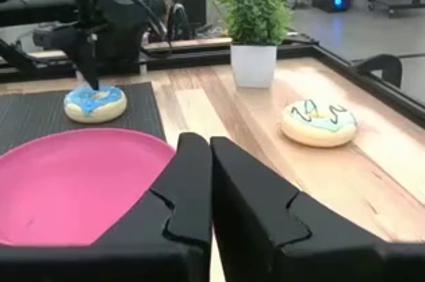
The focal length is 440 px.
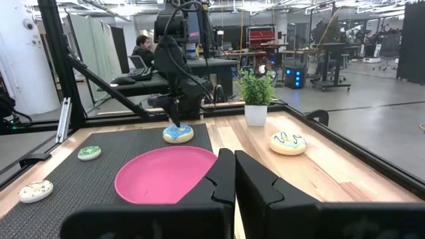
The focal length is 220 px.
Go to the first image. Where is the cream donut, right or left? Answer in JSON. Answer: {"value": "right"}
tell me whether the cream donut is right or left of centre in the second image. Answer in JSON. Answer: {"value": "right"}
